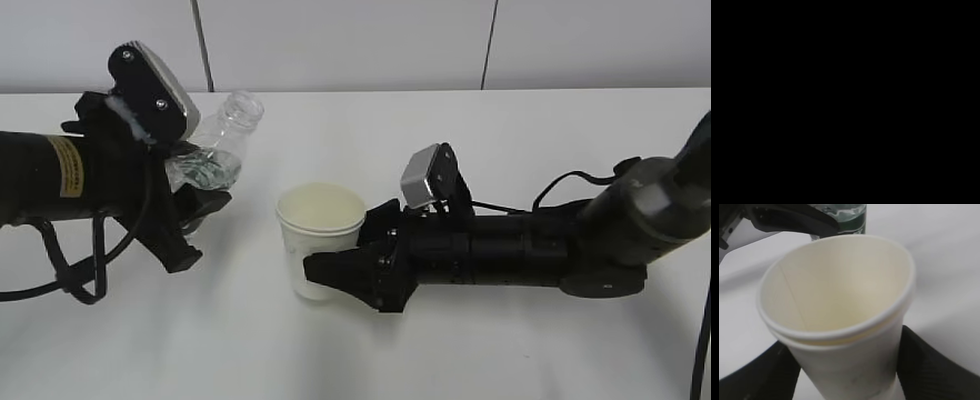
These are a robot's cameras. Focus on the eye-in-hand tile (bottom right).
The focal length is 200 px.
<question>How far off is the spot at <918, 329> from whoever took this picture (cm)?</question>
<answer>19.9</answer>
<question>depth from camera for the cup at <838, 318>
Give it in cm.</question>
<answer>15.1</answer>
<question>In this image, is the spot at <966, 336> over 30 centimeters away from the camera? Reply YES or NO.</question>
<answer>NO</answer>
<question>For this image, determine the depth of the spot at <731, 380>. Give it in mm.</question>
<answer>67</answer>
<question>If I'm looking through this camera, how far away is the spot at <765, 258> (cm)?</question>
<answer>50.6</answer>
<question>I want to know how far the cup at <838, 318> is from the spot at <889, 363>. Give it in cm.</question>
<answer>6.0</answer>
